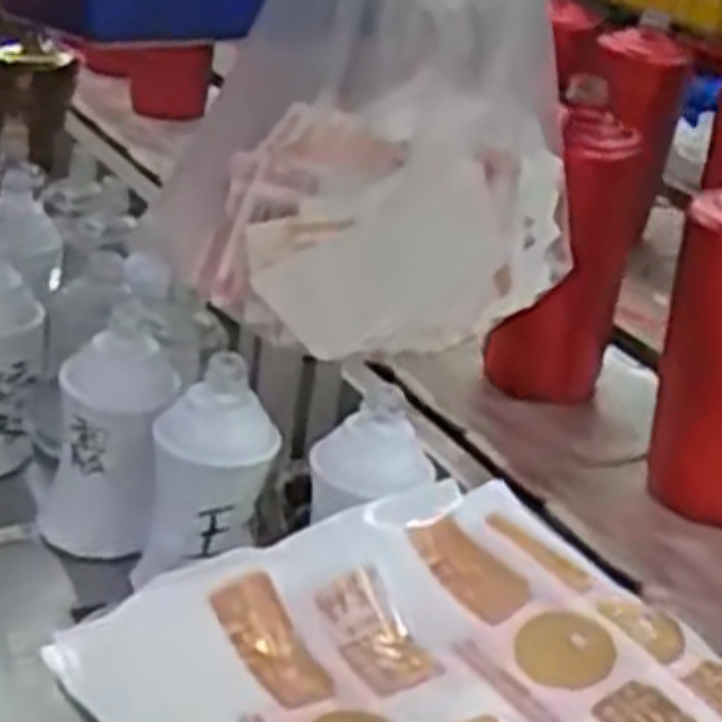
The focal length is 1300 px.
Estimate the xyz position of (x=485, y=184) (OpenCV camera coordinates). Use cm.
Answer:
(5.3, -7.5, 55.2)

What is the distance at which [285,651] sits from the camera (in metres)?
0.518

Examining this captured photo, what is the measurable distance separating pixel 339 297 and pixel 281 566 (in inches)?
4.48

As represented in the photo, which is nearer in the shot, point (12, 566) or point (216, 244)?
point (216, 244)

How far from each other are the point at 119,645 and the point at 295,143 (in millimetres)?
205

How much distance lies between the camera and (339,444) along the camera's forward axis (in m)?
0.600

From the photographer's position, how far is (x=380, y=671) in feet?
1.730

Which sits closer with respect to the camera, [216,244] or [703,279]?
[216,244]

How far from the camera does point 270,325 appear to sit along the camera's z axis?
579mm

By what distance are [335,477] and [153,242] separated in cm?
13.3

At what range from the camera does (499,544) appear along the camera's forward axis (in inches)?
23.11

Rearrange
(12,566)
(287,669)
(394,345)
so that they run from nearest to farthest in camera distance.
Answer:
(287,669) → (394,345) → (12,566)

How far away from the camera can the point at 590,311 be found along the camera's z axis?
0.813 metres

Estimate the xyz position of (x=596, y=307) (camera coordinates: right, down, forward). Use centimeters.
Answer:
(14.8, -3.3, 81.3)

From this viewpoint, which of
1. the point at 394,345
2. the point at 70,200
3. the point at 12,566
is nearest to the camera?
the point at 394,345

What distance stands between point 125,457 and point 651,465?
0.964 feet

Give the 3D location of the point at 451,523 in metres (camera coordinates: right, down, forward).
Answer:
(0.040, 0.070, 0.581)

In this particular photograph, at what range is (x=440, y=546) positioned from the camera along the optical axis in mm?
574

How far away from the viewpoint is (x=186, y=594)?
0.530 metres

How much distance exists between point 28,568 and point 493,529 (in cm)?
23.0

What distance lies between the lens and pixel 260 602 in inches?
20.93

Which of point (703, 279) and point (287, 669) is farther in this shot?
point (703, 279)

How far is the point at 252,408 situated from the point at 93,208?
262 mm
